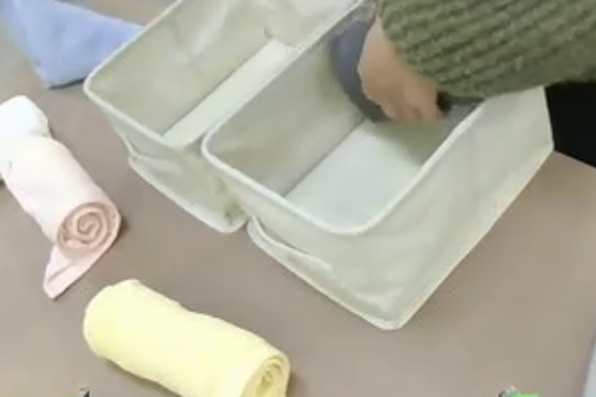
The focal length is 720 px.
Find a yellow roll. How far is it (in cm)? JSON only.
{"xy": [229, 374], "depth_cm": 57.8}
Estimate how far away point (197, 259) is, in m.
0.781
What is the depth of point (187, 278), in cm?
76.6
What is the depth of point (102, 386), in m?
0.715
